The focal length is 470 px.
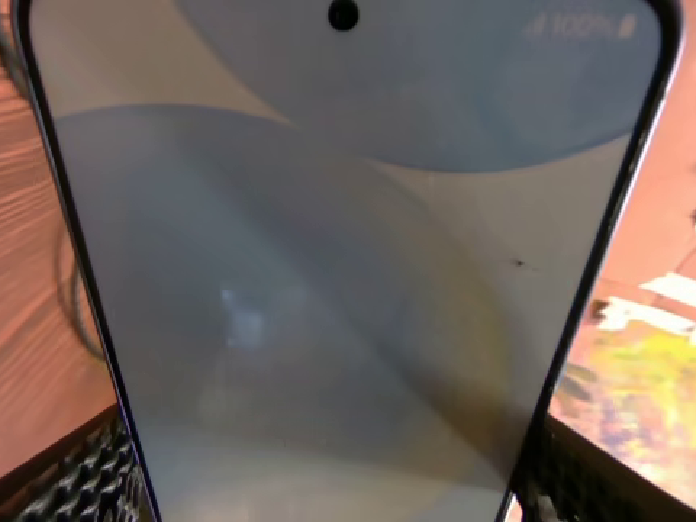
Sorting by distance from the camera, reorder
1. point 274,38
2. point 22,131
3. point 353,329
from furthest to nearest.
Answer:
1. point 22,131
2. point 353,329
3. point 274,38

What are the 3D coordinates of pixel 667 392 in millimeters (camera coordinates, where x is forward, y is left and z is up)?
(1090, -735, -302)

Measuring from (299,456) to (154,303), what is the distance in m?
0.04

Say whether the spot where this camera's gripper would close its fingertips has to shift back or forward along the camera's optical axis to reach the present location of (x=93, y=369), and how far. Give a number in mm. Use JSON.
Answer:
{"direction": "forward", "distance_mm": 272}

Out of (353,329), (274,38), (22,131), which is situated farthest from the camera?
(22,131)

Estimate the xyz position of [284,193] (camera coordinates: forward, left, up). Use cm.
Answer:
(6.7, 0.9, 1.0)

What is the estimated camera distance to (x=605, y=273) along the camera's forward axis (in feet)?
3.12

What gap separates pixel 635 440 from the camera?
1194 mm

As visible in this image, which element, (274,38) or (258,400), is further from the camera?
(258,400)

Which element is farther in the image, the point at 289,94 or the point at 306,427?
the point at 306,427

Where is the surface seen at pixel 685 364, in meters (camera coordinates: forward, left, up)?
(1.039, -0.737, -0.227)

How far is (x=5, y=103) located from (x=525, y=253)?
0.820 ft

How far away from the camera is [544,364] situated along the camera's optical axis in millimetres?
78

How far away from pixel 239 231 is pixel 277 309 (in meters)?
0.01

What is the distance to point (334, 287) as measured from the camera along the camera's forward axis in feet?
0.24

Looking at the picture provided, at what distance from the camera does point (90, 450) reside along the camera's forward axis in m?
0.07

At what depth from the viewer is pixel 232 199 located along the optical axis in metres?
0.07

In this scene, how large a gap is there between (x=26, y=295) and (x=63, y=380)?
92 mm

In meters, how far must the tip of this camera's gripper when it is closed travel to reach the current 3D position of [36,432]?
0.32

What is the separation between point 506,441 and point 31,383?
1.034 feet

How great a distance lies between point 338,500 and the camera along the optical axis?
9.7 centimetres

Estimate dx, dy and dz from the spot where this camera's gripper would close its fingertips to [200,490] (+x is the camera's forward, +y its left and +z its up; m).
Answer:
(0.001, 0.027, -0.014)

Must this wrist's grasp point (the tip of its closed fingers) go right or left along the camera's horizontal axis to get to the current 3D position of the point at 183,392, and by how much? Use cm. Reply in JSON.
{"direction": "left", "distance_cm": 2.7}

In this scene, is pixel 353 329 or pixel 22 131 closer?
pixel 353 329

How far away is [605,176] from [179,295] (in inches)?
2.57

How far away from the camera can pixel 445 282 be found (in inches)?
2.87

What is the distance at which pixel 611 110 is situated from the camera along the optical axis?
6.0 centimetres
